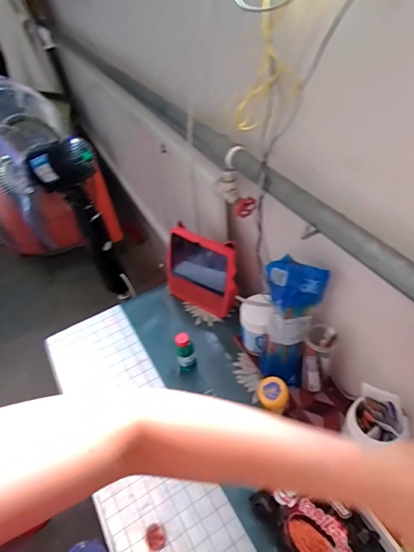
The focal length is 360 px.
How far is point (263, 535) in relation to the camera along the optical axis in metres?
0.620

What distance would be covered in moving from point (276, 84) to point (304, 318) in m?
0.424

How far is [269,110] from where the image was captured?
2.011 feet

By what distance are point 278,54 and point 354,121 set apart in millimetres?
161

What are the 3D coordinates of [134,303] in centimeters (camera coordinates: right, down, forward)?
(-21.5, 8.6, 108.3)

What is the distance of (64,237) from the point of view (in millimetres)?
1269

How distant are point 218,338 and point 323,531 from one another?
0.508 metres

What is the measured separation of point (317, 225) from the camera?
565 mm

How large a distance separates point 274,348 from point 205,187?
47.4 cm

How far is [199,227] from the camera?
1.123 m

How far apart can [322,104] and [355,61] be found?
0.223 ft

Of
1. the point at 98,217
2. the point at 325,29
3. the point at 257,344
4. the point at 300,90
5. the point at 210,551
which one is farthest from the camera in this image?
the point at 98,217

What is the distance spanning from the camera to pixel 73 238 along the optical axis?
1.281 meters

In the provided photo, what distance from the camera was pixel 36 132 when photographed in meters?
1.087

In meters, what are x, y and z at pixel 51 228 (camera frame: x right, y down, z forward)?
(-0.512, -0.155, 1.215)

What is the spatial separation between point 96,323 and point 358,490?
0.874 meters

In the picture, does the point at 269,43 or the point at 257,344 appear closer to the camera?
the point at 269,43

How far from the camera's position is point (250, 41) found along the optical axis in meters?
0.866

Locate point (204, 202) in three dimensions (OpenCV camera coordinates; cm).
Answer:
(-0.5, -21.1, 104.7)

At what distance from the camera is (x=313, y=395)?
30.96 inches

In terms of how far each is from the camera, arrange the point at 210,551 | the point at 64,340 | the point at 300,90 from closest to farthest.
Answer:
1. the point at 300,90
2. the point at 210,551
3. the point at 64,340

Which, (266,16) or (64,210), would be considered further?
(64,210)
